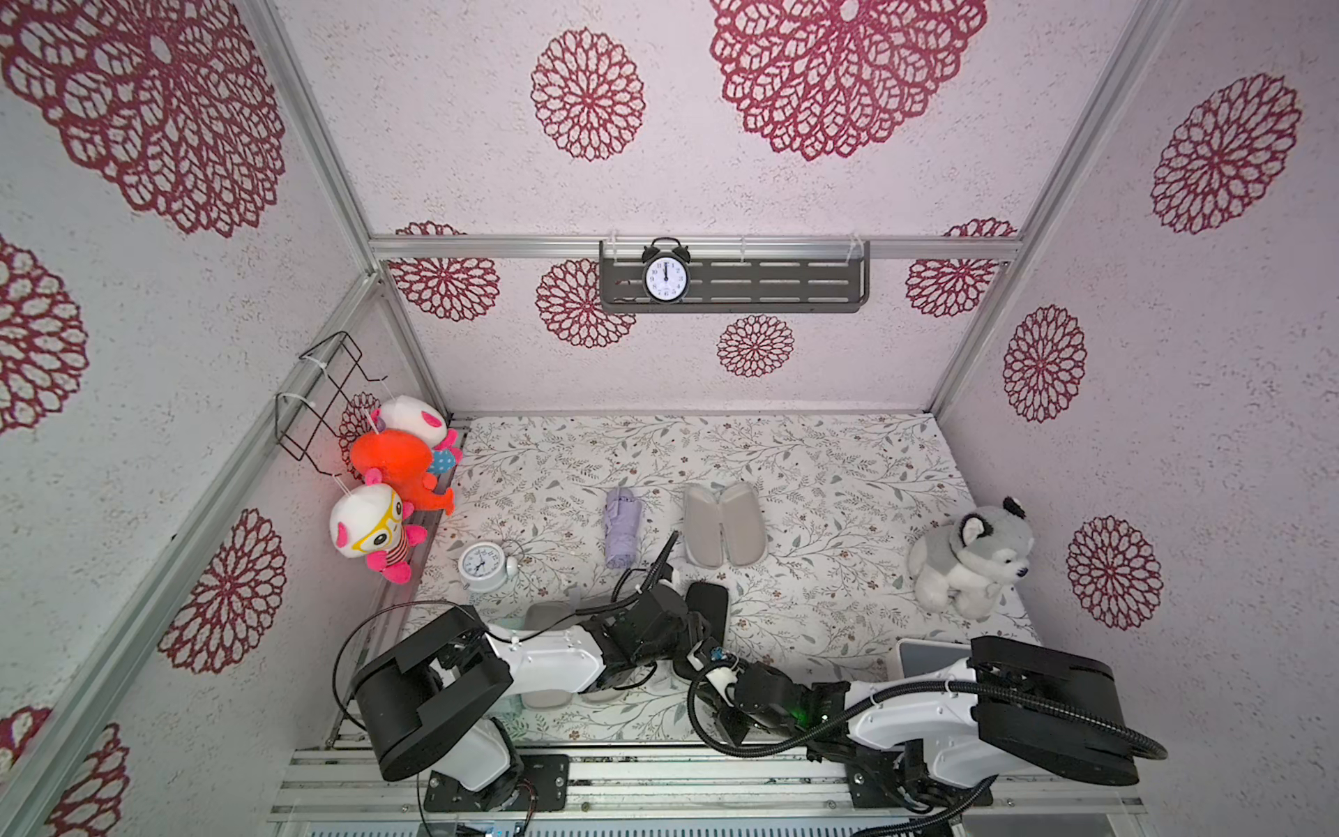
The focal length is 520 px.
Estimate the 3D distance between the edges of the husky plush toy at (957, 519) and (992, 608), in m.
0.20
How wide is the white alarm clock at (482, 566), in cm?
8.9
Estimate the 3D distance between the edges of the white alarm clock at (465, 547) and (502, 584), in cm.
10.1
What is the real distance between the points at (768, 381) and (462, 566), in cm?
77.8
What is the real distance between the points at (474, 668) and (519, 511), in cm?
63.2
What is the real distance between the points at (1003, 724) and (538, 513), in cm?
84.1
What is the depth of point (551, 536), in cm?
103.3
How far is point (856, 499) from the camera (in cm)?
109.4
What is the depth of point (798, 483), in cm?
111.4
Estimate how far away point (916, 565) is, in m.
0.96
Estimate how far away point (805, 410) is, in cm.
127.9
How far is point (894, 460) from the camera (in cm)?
116.2
